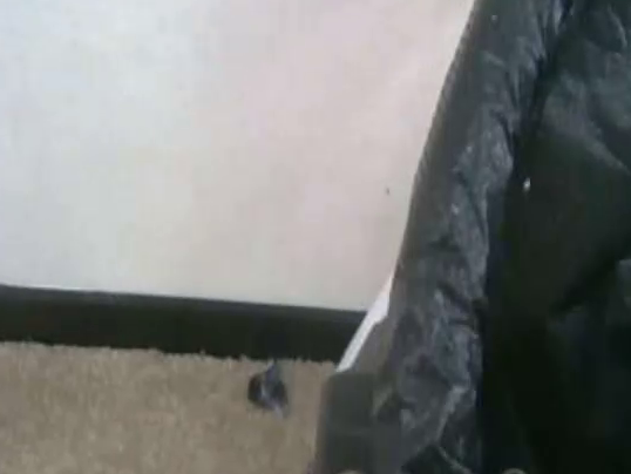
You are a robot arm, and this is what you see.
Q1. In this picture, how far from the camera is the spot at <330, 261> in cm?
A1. 54.7

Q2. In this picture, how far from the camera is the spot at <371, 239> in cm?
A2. 53.4

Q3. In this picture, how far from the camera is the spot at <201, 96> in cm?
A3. 45.7

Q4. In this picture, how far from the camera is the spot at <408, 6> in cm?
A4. 42.1

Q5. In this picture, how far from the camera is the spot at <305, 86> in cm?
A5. 45.3

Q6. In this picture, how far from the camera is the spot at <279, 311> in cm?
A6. 57.4

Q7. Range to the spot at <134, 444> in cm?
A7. 53.0

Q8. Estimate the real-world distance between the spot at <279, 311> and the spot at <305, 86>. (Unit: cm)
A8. 19.0

